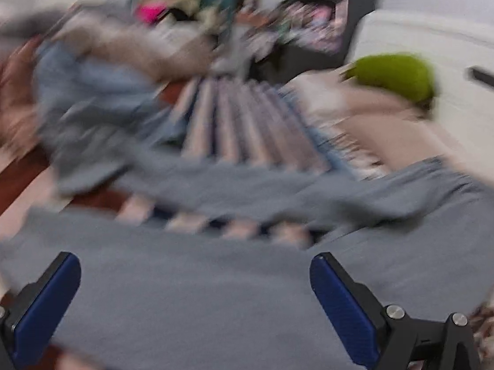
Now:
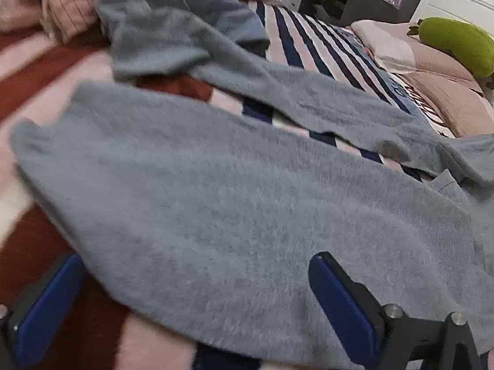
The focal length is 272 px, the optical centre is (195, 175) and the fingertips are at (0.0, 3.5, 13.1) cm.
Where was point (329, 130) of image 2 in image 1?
[226, 214]
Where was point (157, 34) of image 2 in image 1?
[85, 155]
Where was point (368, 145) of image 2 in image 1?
[267, 217]
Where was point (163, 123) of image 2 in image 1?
[84, 235]
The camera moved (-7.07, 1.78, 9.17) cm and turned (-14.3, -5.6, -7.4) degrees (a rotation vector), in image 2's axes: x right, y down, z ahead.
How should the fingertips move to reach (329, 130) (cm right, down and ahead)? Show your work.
Same point in image 1: (226, 214)
Lens distortion: too large to triangulate
Estimated depth ≈ 25.7 cm
Right of the camera ≈ 14.0 cm
Down from the camera ≈ -4.7 cm
Offset = (right, down, depth) - fingertips = (14.0, -4.7, 25.7) - (0.0, 3.5, 13.1) = (14.0, -8.2, 12.6) cm
Between the fingers? no
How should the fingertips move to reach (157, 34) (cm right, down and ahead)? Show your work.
Same point in image 1: (85, 155)
Lens distortion: too large to triangulate
Estimated depth ≈ 27.5 cm
Right of the camera ≈ -4.2 cm
Down from the camera ≈ -15.9 cm
Offset = (right, down, depth) - fingertips = (-4.2, -15.9, 27.5) - (0.0, 3.5, 13.1) = (-4.2, -19.4, 14.4) cm
Between the fingers? no
